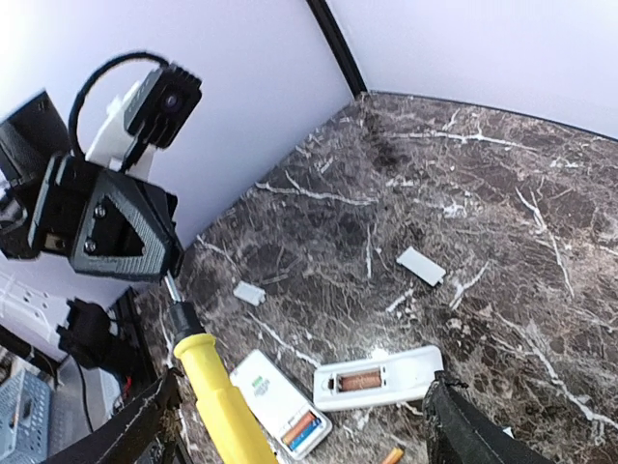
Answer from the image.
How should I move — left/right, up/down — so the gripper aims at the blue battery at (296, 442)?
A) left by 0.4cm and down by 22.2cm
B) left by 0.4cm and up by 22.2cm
A) left by 0.4cm and down by 22.2cm
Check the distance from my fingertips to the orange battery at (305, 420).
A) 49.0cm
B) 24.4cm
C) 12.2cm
B) 24.4cm
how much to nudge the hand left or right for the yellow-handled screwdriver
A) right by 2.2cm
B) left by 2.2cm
B) left by 2.2cm
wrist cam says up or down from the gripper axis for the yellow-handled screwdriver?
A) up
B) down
B) down
